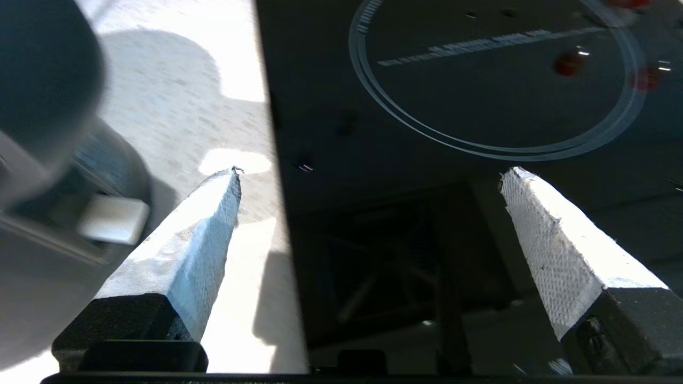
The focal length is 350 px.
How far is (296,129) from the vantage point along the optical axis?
210 mm

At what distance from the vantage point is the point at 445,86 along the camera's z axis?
22.6 cm

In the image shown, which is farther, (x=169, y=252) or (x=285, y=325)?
(x=285, y=325)

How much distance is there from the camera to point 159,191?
0.641 feet

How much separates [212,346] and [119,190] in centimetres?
8.9

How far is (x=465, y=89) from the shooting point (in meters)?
0.225

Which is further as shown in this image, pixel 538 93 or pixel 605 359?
pixel 538 93

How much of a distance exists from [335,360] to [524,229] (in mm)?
97

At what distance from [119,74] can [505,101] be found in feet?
0.850

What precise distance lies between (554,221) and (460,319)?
0.085 m

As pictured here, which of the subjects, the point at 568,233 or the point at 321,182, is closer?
the point at 568,233

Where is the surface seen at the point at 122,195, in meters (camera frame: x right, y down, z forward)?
(-0.109, -0.001, 0.170)

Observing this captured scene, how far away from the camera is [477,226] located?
0.595ft

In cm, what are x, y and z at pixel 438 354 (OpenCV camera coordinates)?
(4.2, 7.0, 15.3)

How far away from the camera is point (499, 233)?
0.590ft

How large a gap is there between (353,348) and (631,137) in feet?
0.678

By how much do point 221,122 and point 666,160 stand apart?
0.267 m

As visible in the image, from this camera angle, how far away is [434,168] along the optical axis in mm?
198

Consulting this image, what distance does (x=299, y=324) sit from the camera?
0.161 metres

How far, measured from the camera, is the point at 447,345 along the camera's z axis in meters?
0.155

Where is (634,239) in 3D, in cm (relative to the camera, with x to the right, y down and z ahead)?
(15.1, 2.2, 17.9)

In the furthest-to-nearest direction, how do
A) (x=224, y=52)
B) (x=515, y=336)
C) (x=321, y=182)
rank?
(x=224, y=52)
(x=321, y=182)
(x=515, y=336)

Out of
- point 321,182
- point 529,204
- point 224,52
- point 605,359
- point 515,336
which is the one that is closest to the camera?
point 605,359
